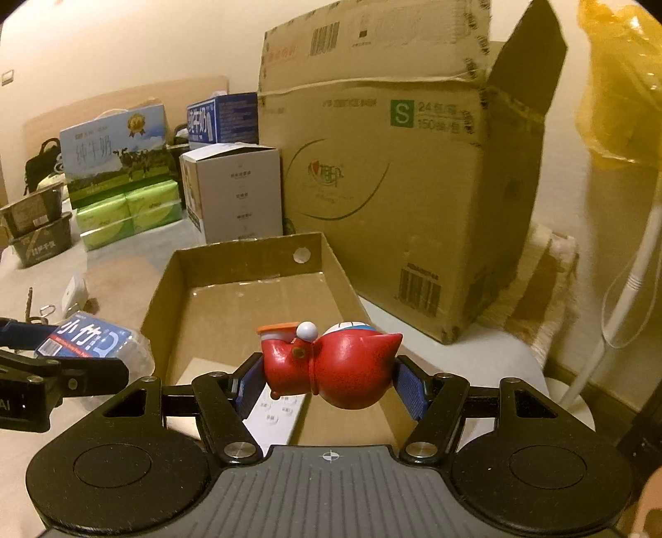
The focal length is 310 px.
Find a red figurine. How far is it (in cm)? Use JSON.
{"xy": [348, 365], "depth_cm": 11.7}
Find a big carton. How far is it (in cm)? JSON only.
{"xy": [405, 126], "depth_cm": 26.2}
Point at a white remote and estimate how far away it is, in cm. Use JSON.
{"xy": [269, 423], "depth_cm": 22.8}
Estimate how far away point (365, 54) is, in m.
0.261
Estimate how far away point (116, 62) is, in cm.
107.7
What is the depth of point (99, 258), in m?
0.514
